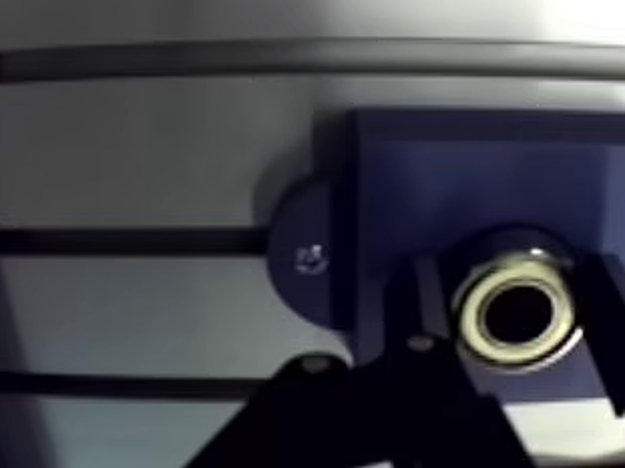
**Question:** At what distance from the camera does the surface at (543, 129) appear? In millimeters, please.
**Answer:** The surface at (543, 129) sits about 174 mm away.

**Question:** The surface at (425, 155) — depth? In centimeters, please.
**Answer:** 16.7 cm.

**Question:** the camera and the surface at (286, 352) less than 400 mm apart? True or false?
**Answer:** true

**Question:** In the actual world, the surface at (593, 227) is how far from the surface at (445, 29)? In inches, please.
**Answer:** Close to 2.3 in.

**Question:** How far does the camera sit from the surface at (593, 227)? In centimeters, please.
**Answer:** Depth: 17.5 cm.

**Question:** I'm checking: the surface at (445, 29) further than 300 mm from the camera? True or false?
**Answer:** false

